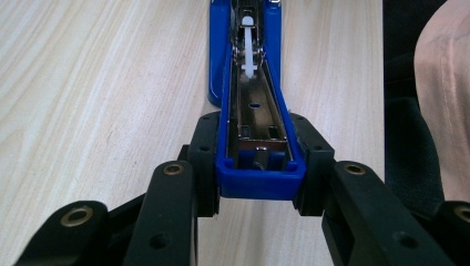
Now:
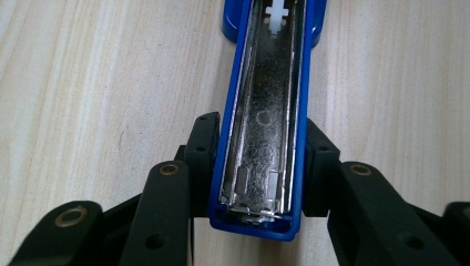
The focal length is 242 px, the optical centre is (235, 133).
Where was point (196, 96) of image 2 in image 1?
[170, 112]
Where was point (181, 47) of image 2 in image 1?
[164, 77]
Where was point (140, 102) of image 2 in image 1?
[128, 112]
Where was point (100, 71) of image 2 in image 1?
[102, 87]
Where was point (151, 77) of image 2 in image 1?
[139, 95]
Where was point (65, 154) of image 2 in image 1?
[66, 143]
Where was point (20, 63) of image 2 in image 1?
[44, 76]
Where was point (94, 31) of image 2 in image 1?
[103, 60]
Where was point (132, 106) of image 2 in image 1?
[122, 114]
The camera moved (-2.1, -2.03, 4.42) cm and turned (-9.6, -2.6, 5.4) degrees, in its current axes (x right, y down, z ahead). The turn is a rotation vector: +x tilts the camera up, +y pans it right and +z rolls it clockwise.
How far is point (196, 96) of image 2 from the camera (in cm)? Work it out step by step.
Match in image 1: (170, 112)
Lens distortion: small
Without the rotation = (170, 112) rotated by (9.6, 2.6, -5.4) degrees = (176, 77)
Shift in x = 176 - 196 = -20 px
Pixels from centre = 176 - 235 = -59 px
Depth = (focal length * move right - pixels from centre * move ahead) / shift = (242 * (-2.1) - (-59) * 4.42) / (-20) = (-508.2 - (-260.78)) / (-20) = -247.42 / (-20) = 12.4 cm
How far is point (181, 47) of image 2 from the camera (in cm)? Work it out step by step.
Match in image 1: (164, 77)
Lens distortion: small
Without the rotation = (164, 77) rotated by (9.6, 2.6, -5.4) degrees = (165, 40)
Shift in x = 165 - 181 = -16 px
Pixels from centre = 165 - 235 = -70 px
Depth = (focal length * move right - pixels from centre * move ahead) / shift = (242 * (-2.1) - (-70) * 4.42) / (-16) = (-508.2 - (-309.4)) / (-16) = -198.8 / (-16) = 12.4 cm
